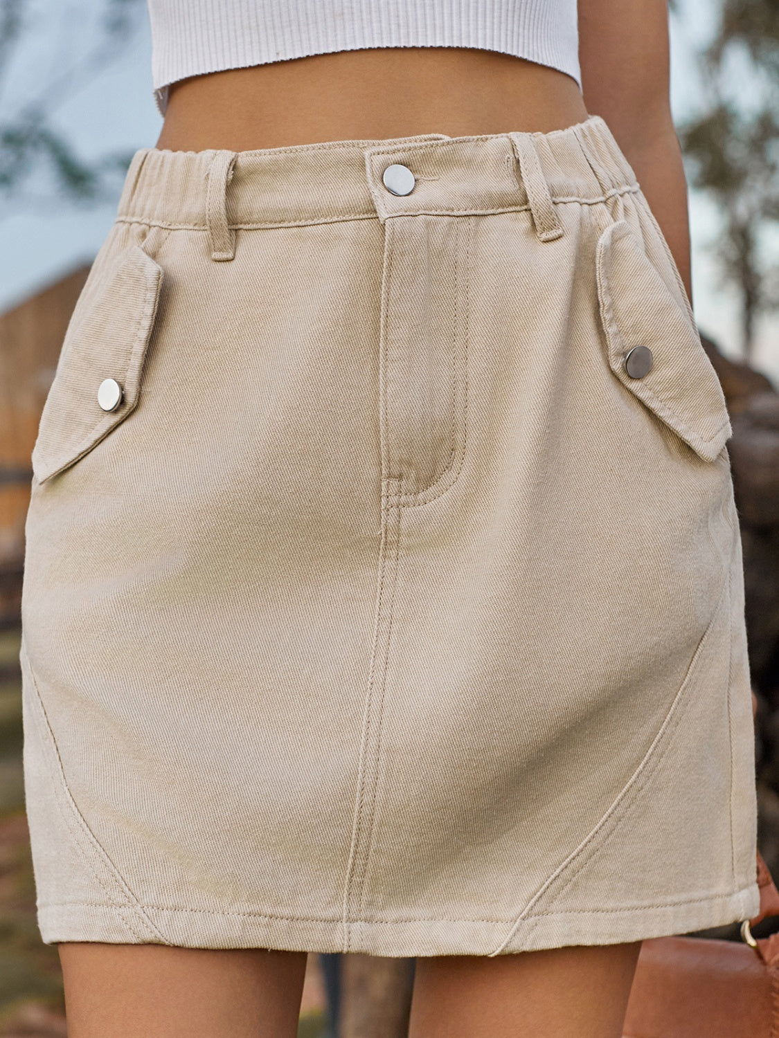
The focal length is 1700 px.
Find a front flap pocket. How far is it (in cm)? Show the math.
Pixel: (663, 340)
Endpoints: (604, 230), (712, 459)
Apparent span = √((712 − 604)² + (459 − 230)²) = 253 px
Actual span ≈ 12.7 cm
Depth = focal length × actual span / apparent span = 1700 × 12.7 / 253 = 85.3 cm
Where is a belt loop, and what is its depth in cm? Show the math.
Pixel: (219, 205)
Endpoints: (219, 151), (219, 259)
Apparent span = 259 − 151 = 108 px
Actual span ≈ 5.4 cm
Depth = focal length × actual span / apparent span = 1700 × 5.4 / 108 = 85.0 cm
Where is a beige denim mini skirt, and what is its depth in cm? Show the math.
Pixel: (388, 565)
Endpoints: (382, 141), (388, 951)
Apparent span = √((388 − 382)² + (951 − 141)²) = 810 px
Actual span ≈ 39.7 cm
Depth = focal length × actual span / apparent span = 1700 × 39.7 / 810 = 83.3 cm
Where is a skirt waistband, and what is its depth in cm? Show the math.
Pixel: (363, 182)
Endpoints: (122, 194), (629, 165)
Apparent span = √((629 − 122)² + (194 − 165)²) = 508 px
Actual span ≈ 25.3 cm
Depth = focal length × actual span / apparent span = 1700 × 25.3 / 508 = 84.7 cm
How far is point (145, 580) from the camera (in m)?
0.823
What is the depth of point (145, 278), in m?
0.851
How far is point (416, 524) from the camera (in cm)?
82.6
